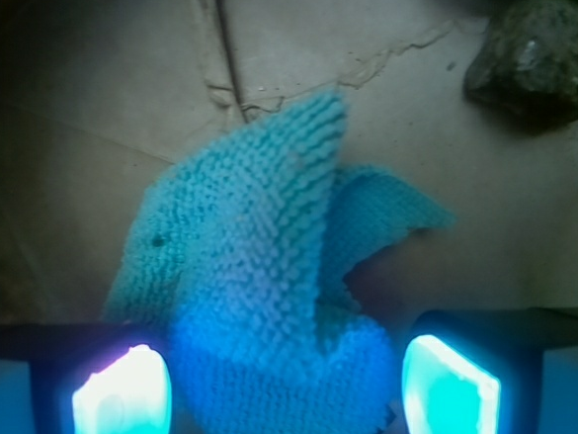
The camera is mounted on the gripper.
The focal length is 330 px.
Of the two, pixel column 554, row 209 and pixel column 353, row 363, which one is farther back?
pixel column 554, row 209
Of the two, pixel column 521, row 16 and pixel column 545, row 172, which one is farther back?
pixel column 545, row 172
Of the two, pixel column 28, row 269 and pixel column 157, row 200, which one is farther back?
pixel column 28, row 269
